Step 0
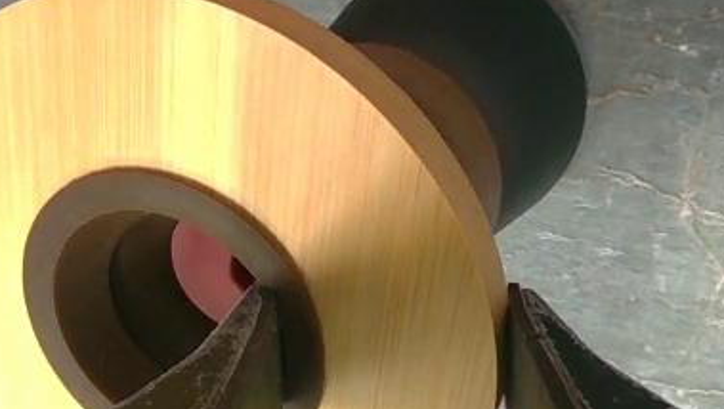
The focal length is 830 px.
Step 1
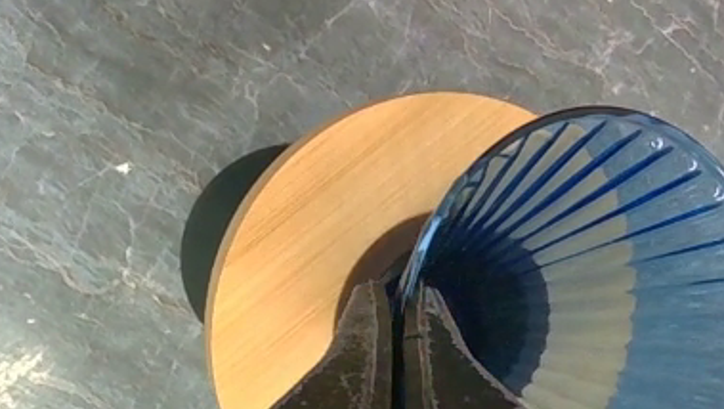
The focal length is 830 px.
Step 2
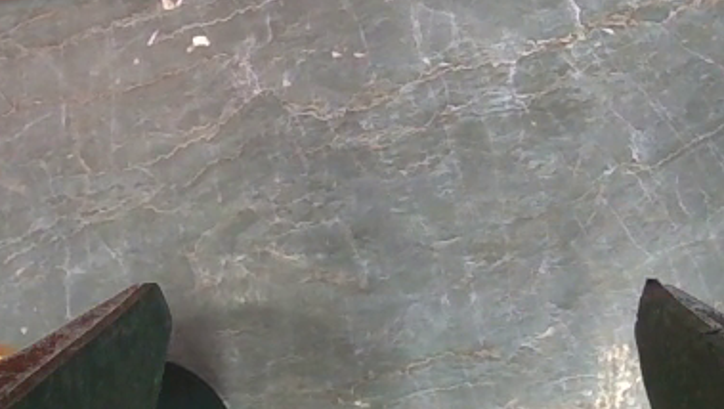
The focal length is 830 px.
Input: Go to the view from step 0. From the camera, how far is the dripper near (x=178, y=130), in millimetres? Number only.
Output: 131
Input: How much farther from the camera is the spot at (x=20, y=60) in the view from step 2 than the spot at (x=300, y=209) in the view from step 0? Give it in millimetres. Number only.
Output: 274
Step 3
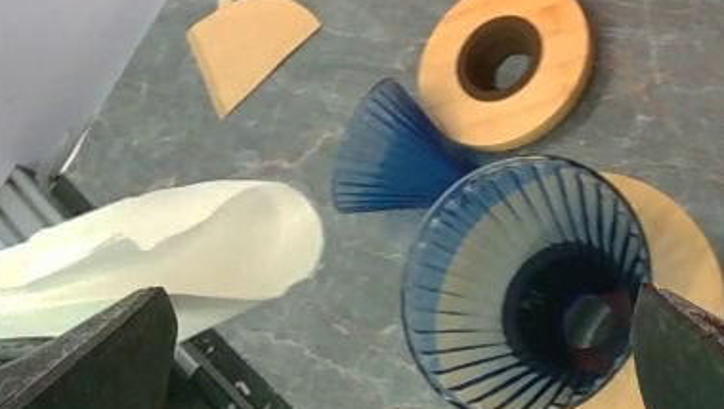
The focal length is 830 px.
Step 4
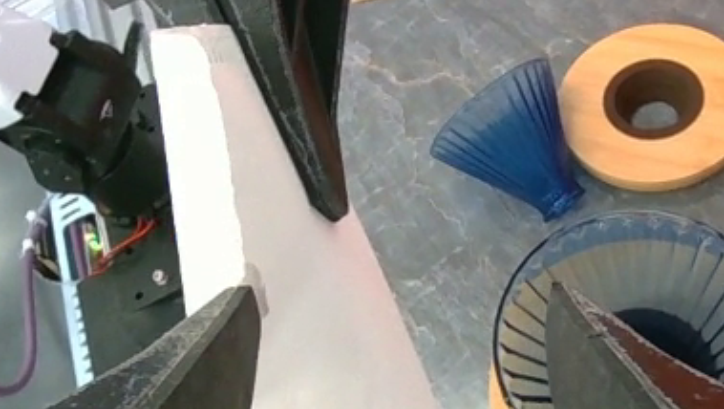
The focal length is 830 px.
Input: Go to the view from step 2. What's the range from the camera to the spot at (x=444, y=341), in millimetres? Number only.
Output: 351
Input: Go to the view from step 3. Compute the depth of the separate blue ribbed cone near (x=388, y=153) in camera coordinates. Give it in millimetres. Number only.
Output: 511
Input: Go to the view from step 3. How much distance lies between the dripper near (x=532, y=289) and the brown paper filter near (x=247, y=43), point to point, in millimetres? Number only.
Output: 443
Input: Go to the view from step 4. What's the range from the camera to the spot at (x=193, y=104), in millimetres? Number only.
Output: 178
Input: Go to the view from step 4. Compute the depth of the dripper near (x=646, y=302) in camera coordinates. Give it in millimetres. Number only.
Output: 319
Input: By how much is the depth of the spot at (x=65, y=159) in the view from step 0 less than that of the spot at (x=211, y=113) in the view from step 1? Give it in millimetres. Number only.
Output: 189
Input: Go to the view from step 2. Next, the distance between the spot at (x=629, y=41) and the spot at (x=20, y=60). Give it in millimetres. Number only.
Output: 283
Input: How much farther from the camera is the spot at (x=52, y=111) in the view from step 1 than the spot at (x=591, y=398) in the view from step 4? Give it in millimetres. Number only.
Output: 201
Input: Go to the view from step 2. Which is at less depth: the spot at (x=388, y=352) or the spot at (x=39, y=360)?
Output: spot at (x=39, y=360)
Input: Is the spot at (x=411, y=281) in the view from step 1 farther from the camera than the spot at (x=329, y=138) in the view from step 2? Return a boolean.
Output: false
